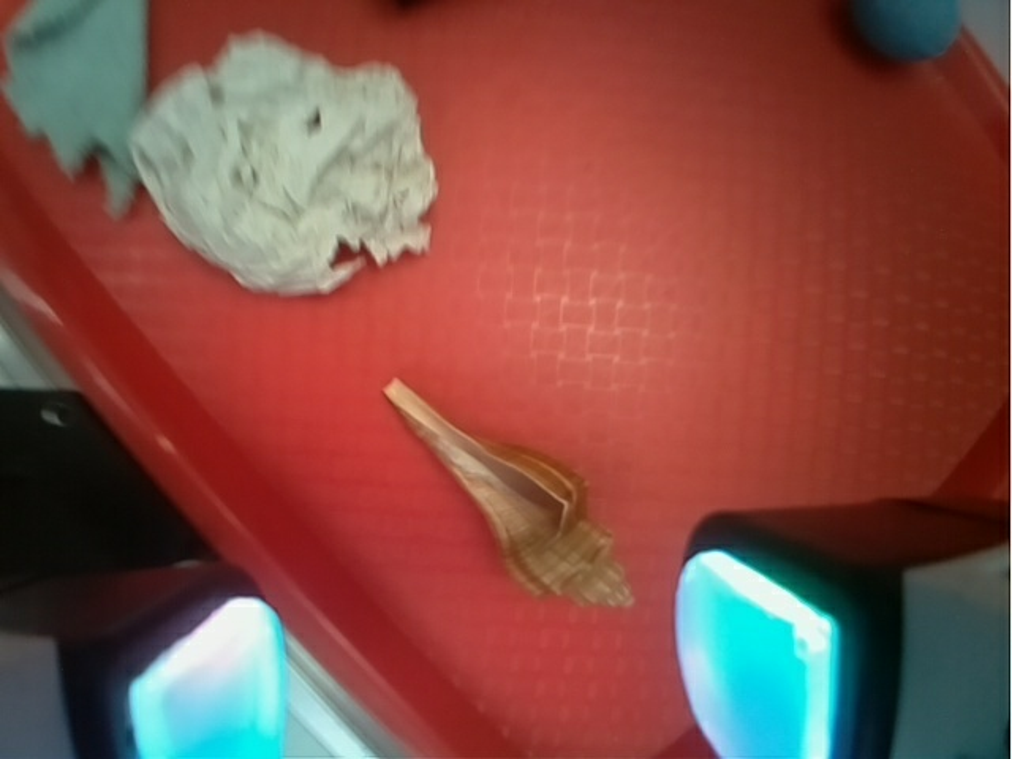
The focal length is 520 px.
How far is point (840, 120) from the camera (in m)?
0.161
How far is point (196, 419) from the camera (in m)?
0.153
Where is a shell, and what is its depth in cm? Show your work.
Location: (509, 502)
Endpoints: (482, 513), (553, 463)
Size in the image = √((553 - 482)² + (513 - 463)²) = 87 px
Physical size ≈ 2.4 cm
Depth = focal length × physical size / size in the image = 520 × 2.4 / 87 = 14.3 cm
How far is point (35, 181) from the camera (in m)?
0.151
